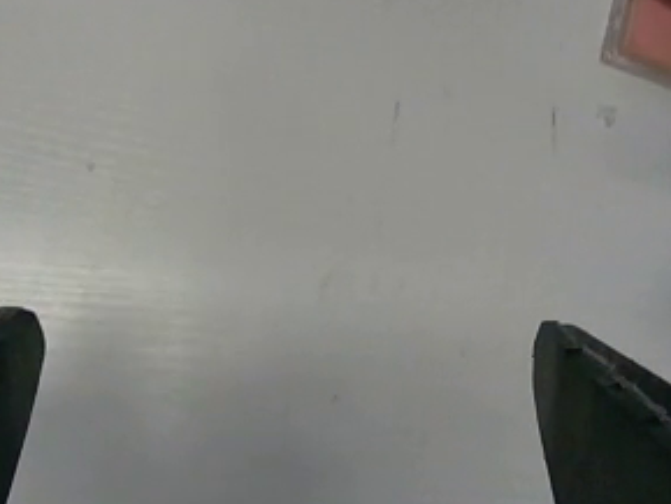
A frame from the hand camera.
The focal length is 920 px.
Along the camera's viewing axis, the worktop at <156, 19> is 318 mm out.
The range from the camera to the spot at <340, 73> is 333 mm.
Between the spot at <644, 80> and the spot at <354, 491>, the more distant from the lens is the spot at <644, 80>.
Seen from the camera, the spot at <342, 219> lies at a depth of 327 mm.
